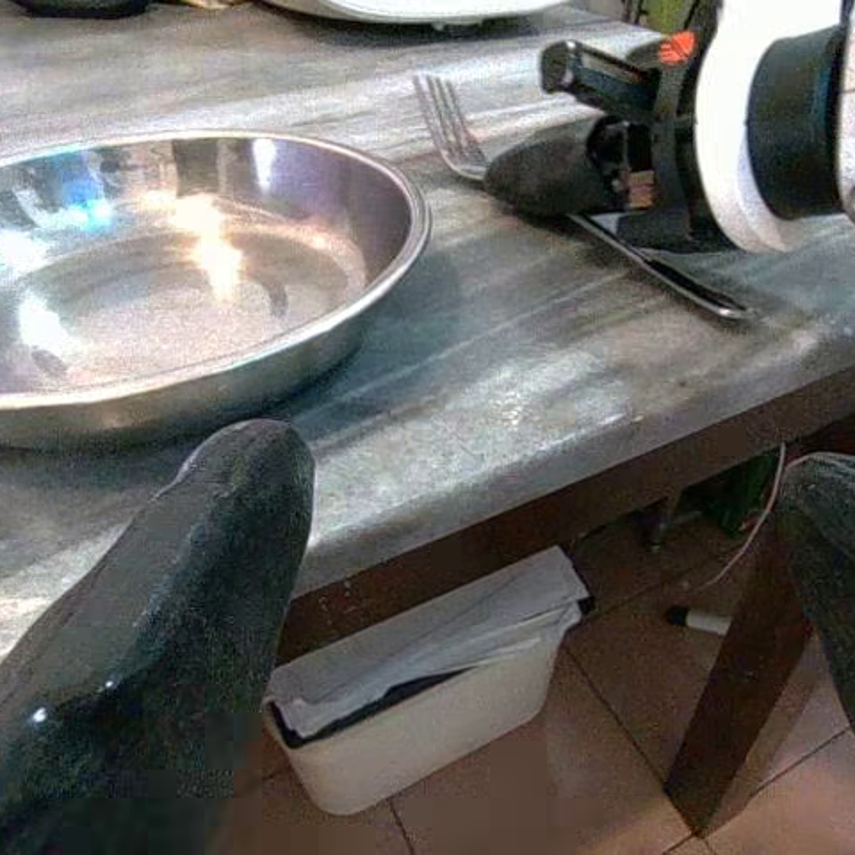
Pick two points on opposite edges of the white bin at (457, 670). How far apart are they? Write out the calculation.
True span ≈ 30.2 cm
Edges: (286, 756), (579, 609)
Span in the image = √((579 - 286)² + (756 - 609)²) = 328 px
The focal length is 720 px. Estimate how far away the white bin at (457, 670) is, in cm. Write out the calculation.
Distance = focal length × true span / span in the image = 720 × 30.2 / 328 = 66.3 cm
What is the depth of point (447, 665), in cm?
67.7
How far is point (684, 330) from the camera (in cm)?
21.8
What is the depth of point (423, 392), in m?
0.197
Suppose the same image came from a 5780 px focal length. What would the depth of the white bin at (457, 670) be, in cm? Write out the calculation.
Distance = focal length × true span / span in the image = 5780 × 30.2 / 328 = 532.2 cm
